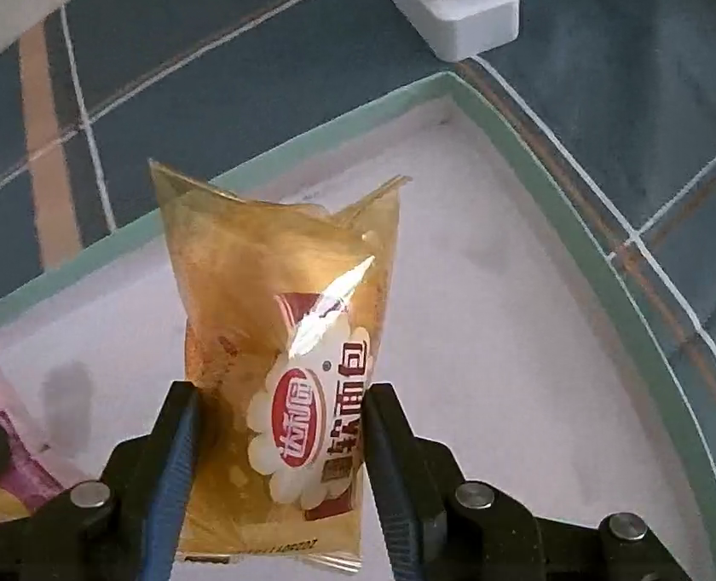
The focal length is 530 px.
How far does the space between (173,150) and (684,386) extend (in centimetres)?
25.7

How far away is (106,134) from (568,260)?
24.4cm

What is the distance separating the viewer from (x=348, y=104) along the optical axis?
23.9 cm

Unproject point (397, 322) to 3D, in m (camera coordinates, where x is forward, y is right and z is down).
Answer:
(0.198, 0.015, 0.012)

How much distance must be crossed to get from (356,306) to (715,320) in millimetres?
162

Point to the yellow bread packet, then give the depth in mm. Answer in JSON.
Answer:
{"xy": [284, 365], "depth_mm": 101}

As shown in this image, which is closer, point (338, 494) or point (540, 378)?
point (338, 494)

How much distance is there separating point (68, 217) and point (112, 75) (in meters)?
0.10

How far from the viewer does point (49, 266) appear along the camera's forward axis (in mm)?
236

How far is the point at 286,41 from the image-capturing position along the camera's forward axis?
26.1 centimetres

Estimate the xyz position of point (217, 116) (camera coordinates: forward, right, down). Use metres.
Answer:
(0.250, -0.070, -0.089)

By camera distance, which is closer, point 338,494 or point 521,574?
point 521,574

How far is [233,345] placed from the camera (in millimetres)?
104

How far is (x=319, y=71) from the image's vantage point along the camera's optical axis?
249 mm

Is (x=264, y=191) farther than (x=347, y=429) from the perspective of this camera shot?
Yes

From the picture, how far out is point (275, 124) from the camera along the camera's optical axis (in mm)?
242

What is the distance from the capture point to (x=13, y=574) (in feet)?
0.18

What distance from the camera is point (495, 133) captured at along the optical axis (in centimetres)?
19.5
